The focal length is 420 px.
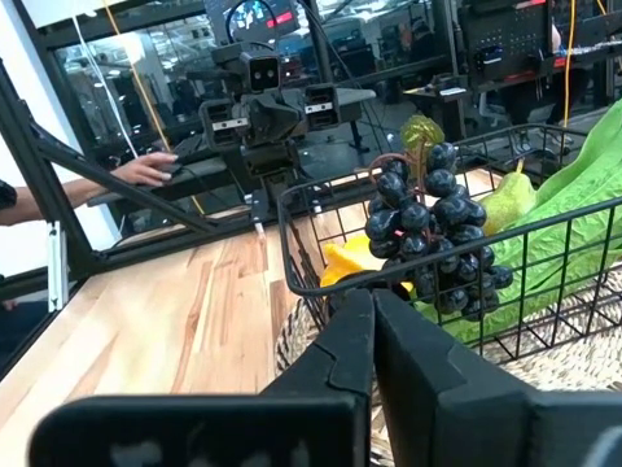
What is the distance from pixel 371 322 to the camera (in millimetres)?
83

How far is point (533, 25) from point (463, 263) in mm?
2412

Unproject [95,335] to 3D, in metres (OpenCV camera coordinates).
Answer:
(-0.267, 0.126, 0.537)

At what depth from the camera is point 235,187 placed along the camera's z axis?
1.107 meters

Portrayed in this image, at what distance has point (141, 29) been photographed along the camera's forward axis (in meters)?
3.357

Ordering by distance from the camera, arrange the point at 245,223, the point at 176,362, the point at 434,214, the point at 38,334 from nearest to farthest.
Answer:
the point at 434,214, the point at 176,362, the point at 38,334, the point at 245,223

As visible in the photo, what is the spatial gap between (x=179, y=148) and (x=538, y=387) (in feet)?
4.182

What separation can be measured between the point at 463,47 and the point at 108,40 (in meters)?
2.736

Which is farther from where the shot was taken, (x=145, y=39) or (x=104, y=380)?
(x=145, y=39)

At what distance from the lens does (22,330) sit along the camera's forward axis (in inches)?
25.09

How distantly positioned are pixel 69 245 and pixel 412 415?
0.775 meters

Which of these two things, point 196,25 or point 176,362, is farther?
point 196,25

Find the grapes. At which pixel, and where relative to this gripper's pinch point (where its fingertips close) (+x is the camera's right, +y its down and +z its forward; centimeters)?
[433,227], offset (5.7, -2.2, 14.3)

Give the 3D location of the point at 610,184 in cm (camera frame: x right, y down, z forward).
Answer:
(21.3, -3.4, 28.4)

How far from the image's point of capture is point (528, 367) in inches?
11.70

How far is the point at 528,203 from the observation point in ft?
1.249

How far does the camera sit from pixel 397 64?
3.568 m

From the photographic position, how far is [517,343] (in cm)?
30.8
